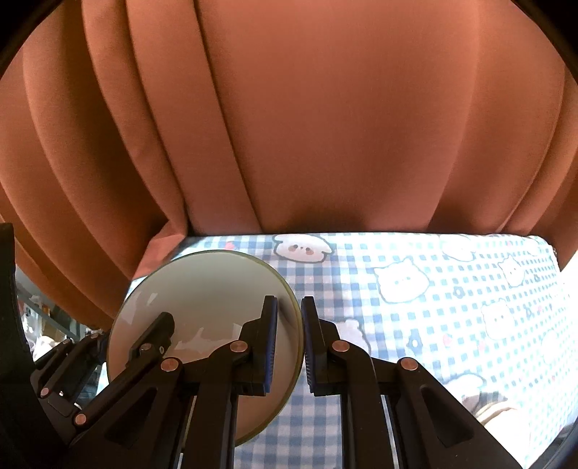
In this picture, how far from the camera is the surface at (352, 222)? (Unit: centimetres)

~40.0 centimetres.

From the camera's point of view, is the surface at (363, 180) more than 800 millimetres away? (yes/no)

No.

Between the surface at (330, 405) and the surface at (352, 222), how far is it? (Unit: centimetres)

~30.9 centimetres.

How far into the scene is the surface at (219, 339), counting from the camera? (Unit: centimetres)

~14.3 centimetres.

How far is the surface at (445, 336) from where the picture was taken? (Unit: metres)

~0.264 metres.

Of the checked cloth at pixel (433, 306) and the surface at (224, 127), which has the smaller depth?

The surface at (224, 127).

